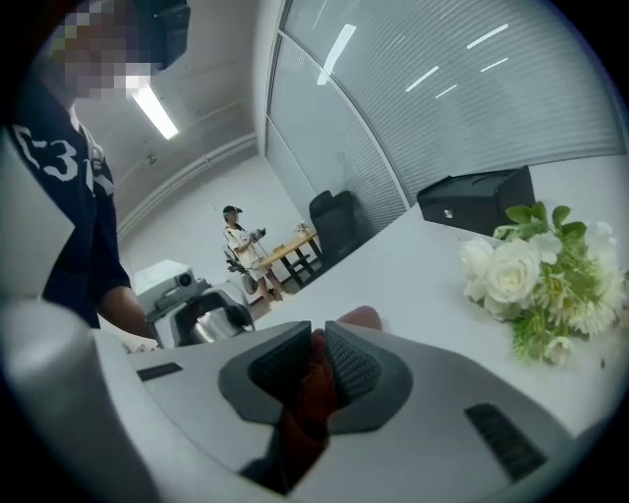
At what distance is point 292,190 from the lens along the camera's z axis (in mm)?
2370

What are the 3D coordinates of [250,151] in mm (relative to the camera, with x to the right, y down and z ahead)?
(-1343, -2005, 2517)

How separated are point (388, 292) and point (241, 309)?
21.0cm

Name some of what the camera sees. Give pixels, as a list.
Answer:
- cloth (315, 388)

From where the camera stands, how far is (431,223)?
32.2cm

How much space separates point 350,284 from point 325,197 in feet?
3.560

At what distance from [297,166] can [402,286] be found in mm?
1912

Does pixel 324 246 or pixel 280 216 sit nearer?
pixel 324 246

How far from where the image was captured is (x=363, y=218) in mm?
1312

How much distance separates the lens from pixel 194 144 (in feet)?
6.517

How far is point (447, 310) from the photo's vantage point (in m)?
0.129

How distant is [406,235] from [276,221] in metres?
2.679

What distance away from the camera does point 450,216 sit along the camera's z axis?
242 mm

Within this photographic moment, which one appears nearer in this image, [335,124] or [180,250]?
[335,124]

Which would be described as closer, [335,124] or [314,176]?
[335,124]

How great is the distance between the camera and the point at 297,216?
111.81 inches

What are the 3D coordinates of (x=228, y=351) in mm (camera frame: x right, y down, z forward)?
(-44, 50, 59)

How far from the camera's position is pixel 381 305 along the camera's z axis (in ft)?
0.677
